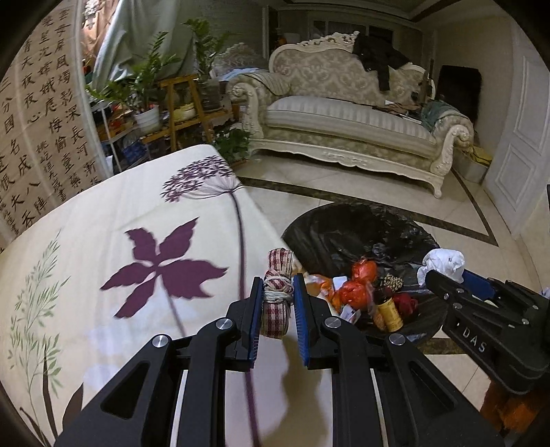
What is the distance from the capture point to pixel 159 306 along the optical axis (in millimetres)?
145

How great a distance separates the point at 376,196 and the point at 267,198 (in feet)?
2.396

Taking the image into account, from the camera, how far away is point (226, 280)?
16.4 cm

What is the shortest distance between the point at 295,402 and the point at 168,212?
0.229 meters

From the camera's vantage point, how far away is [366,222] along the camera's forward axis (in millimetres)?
368

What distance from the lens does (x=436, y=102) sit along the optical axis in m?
1.090

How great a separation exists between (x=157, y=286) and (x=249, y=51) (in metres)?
4.190

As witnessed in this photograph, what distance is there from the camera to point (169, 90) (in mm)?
806

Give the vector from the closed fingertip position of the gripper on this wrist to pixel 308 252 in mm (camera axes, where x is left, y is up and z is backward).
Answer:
(-47, 2, -186)

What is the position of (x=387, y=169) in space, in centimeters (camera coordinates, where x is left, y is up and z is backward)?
(-79.8, 45.1, -133.8)

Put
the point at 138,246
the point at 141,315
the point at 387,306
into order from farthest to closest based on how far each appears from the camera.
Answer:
the point at 387,306
the point at 138,246
the point at 141,315

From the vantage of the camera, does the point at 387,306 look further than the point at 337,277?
No

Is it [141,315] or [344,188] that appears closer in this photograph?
[141,315]

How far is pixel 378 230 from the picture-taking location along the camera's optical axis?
365 mm

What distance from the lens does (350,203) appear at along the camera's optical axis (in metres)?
0.362

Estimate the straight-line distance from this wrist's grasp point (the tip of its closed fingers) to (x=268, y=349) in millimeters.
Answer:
45

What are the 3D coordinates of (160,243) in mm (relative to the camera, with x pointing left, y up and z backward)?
(121, -13, -193)

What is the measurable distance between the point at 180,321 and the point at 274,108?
58.41 inches

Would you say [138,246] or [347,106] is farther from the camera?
[347,106]

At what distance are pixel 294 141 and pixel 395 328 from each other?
4.719ft

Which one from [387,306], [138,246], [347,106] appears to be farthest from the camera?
[347,106]

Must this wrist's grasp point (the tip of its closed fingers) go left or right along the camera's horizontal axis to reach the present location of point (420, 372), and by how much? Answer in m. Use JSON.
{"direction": "right", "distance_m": 0.047}

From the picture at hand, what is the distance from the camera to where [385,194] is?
131.6 centimetres

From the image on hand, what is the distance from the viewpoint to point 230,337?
72 mm

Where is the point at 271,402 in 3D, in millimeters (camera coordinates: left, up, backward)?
(4, -106, -99)

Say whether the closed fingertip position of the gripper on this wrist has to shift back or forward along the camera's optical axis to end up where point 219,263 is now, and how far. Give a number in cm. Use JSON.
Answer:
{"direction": "forward", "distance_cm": 4.5}

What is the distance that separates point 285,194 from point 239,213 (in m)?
1.101
